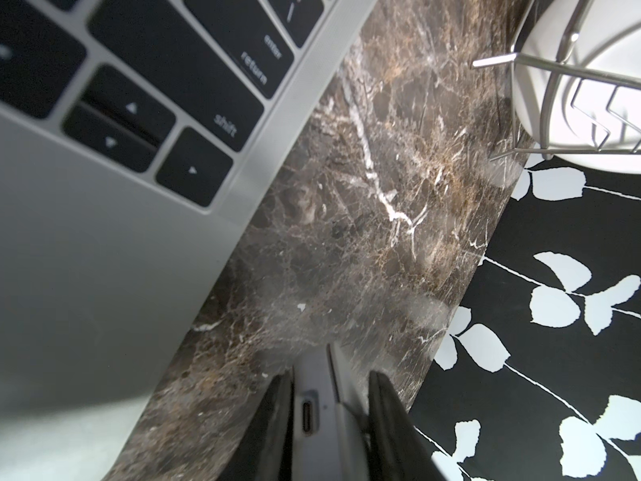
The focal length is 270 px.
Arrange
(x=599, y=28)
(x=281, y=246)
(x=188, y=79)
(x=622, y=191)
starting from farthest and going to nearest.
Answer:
1. (x=622, y=191)
2. (x=599, y=28)
3. (x=281, y=246)
4. (x=188, y=79)

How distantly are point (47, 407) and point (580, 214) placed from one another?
0.74 metres

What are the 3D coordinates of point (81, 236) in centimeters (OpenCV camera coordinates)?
(-5.6, -0.1, 6.6)

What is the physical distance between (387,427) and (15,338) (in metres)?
0.09

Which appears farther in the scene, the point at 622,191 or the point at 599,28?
the point at 622,191

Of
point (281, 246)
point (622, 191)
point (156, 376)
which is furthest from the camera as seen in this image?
point (622, 191)

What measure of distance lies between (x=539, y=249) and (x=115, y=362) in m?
0.69

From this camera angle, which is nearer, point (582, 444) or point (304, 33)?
point (304, 33)

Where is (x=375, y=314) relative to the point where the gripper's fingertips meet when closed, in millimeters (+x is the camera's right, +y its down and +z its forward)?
(45, 13, 142)

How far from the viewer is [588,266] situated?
19.44 inches

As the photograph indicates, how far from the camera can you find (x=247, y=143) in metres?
0.09

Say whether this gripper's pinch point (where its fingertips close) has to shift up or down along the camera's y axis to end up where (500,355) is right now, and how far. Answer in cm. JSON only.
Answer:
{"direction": "down", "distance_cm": 17.2}

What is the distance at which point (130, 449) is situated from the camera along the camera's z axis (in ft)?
0.36

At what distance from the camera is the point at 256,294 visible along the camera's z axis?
0.13 metres

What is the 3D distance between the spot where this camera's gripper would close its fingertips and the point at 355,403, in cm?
2.4

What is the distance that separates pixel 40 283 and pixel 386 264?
19.3cm

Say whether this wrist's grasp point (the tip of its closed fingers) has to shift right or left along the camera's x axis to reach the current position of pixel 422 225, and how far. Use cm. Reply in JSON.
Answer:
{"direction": "right", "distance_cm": 8.9}

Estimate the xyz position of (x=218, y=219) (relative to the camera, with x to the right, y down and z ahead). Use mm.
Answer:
(-33, -7, 89)

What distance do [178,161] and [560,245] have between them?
69.0cm

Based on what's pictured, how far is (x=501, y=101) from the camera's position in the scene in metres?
0.28

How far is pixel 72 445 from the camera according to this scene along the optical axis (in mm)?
83

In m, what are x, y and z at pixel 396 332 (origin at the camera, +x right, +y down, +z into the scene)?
(0.087, 0.097, 0.304)

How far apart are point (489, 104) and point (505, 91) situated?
4.4cm

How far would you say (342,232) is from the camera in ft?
0.52

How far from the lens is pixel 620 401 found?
0.44 m

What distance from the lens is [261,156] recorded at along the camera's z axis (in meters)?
0.09

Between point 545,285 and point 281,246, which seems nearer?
point 281,246
